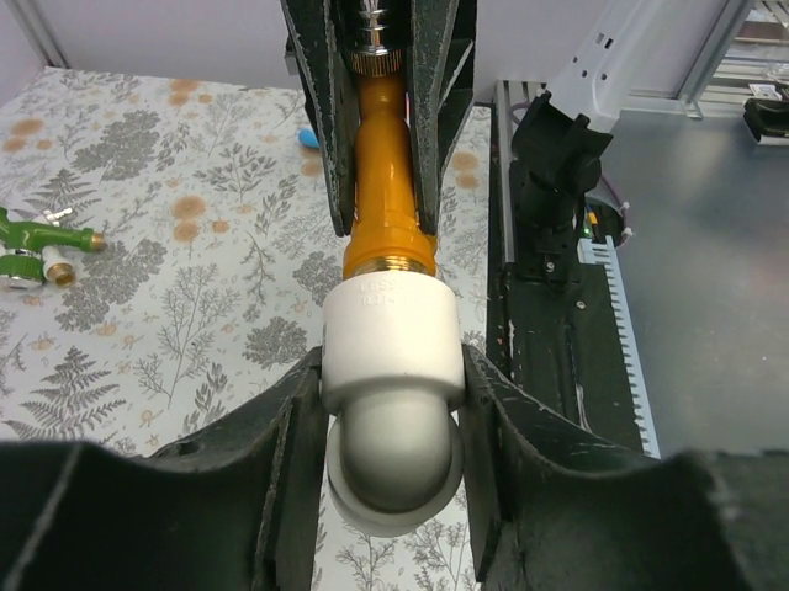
Ignore everything else; how wide is the white fitting at 392,384?
A: 33 mm B: 52 mm
Answer: A
How far does the white fitting at 392,384 extend at its longest?
A: 36 mm B: 111 mm C: 63 mm D: 194 mm
Answer: C
Of the green faucet at 31,243 and the white fitting at 392,384, which lies nearer to the camera?
A: the green faucet B: the white fitting
Answer: B
